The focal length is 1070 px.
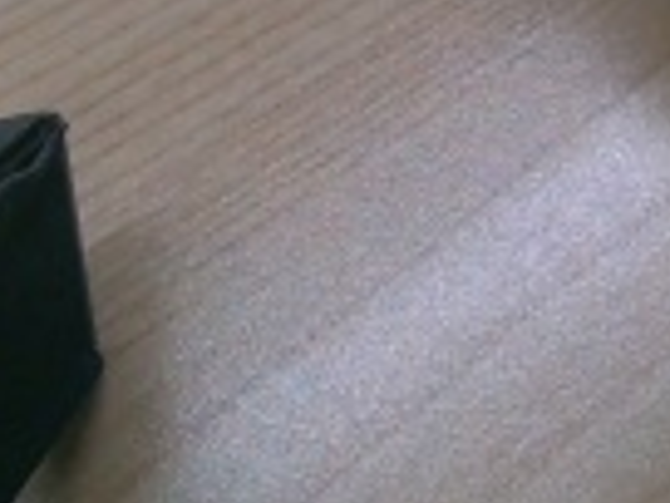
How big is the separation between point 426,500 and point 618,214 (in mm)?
33

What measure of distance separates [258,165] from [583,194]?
0.032 m

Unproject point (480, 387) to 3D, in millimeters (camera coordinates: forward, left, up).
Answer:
(98, -14, -12)

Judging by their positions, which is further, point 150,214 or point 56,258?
point 150,214

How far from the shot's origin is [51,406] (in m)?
0.089

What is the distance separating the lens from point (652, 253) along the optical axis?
0.100 metres

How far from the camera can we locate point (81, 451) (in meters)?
0.101

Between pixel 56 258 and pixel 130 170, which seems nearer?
pixel 56 258

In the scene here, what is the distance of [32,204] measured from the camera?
0.084 m

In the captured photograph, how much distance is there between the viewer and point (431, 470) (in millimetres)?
96

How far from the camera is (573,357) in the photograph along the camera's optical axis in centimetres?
9.8

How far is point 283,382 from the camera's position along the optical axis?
101mm

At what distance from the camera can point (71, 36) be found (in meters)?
0.116

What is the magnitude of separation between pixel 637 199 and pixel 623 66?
0.015 metres

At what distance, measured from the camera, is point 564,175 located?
0.104m

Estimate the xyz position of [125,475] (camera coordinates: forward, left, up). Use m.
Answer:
(0.099, 0.018, -0.020)

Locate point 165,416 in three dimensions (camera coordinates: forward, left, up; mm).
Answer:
(101, 15, -15)

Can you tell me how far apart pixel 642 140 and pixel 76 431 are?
60mm

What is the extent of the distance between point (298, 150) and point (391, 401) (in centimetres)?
2.7
